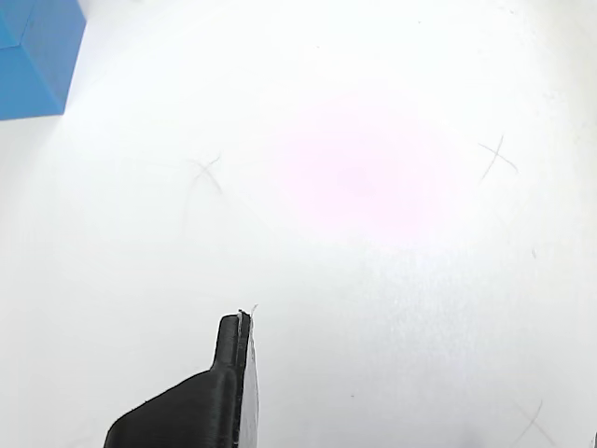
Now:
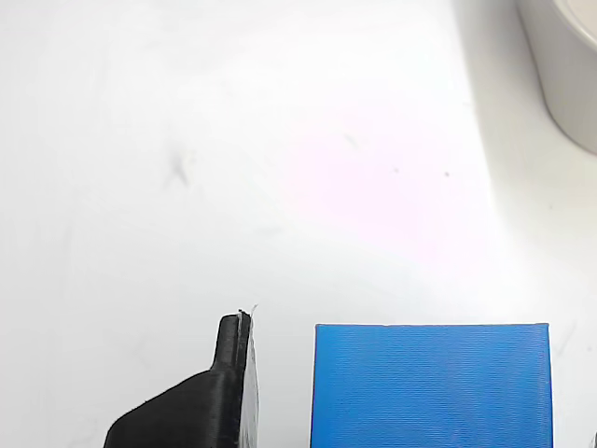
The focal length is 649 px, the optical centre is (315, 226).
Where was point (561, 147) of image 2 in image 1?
out of view
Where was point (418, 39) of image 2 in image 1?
out of view
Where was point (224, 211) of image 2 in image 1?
out of view
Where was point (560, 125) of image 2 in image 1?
out of view
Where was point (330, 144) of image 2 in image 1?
out of view
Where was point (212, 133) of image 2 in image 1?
out of view
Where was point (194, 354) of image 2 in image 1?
out of view
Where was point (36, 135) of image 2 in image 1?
out of view
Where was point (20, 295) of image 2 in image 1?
out of view
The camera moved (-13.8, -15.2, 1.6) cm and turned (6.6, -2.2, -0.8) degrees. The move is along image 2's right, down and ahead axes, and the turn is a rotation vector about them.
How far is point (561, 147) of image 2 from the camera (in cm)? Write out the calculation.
Same point in image 1: out of view, so can't triangulate
Depth ≈ 31.2 cm
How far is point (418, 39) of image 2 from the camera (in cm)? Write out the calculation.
Same point in image 1: out of view, so can't triangulate
Depth ≈ 34.7 cm
